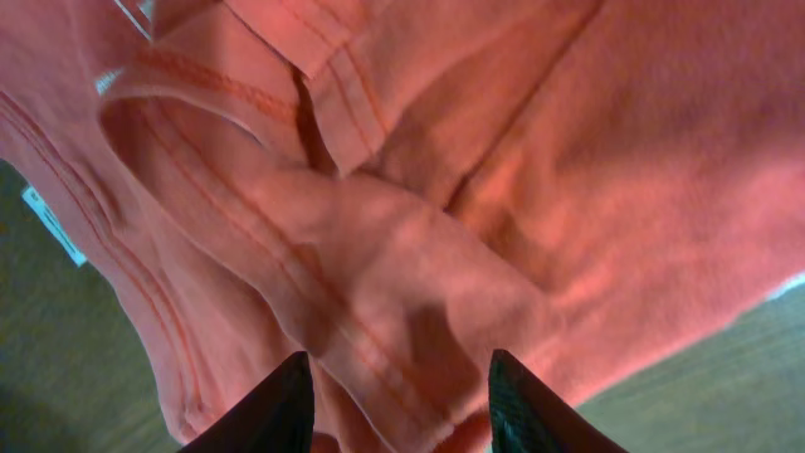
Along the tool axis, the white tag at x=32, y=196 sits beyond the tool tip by 72 millimetres.
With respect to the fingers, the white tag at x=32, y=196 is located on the left.
